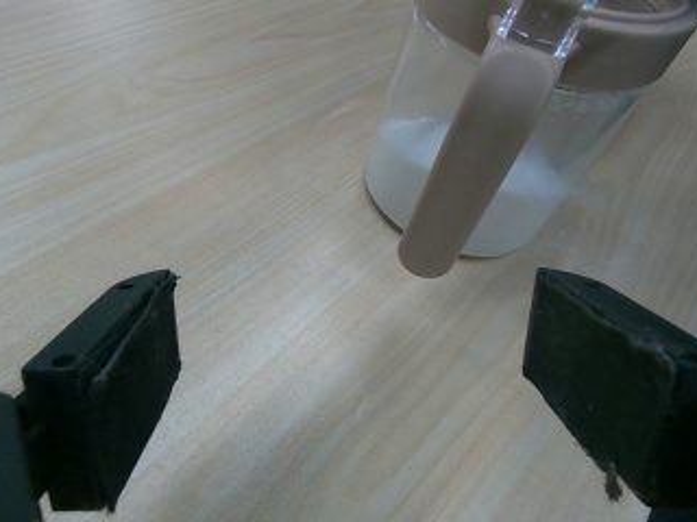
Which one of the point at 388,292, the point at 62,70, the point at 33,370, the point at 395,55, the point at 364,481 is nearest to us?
the point at 33,370

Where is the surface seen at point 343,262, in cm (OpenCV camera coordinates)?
(-0.2, 0.0, 17.8)

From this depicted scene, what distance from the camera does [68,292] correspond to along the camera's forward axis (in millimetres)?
145

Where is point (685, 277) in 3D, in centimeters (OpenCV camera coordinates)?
(14.5, 0.7, 21.4)

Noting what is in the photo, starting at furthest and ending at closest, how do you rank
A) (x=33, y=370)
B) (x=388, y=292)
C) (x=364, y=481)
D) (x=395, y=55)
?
(x=395, y=55), (x=388, y=292), (x=364, y=481), (x=33, y=370)

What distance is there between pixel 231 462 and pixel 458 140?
0.103 metres

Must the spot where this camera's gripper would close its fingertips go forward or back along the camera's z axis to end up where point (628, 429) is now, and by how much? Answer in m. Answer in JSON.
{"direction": "back", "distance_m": 0.043}

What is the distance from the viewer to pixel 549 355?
3.59 inches

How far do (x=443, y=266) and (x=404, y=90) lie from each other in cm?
6.4

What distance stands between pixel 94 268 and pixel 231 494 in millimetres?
86

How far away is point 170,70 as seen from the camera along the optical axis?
9.12 inches

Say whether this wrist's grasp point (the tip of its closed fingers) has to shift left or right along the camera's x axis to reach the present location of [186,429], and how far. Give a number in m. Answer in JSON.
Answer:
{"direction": "left", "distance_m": 0.047}

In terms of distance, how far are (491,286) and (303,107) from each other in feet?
0.413

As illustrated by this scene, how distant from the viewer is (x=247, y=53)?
257 mm

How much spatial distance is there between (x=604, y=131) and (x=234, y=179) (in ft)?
0.439

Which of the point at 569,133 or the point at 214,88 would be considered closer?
the point at 569,133

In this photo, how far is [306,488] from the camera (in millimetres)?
126

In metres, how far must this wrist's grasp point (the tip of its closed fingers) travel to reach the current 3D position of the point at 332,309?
0.051

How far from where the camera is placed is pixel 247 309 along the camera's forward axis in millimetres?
156

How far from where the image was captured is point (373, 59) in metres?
0.281

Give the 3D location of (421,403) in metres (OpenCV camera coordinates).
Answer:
(0.022, 0.044, 0.149)

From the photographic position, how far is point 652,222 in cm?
23.4

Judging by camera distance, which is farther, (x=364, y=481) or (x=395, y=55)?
(x=395, y=55)

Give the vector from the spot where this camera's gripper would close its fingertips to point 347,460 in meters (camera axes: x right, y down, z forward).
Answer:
(-0.002, 0.048, 0.019)

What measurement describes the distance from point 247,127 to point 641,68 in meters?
0.152

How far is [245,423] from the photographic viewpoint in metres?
0.133

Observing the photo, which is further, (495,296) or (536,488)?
(495,296)
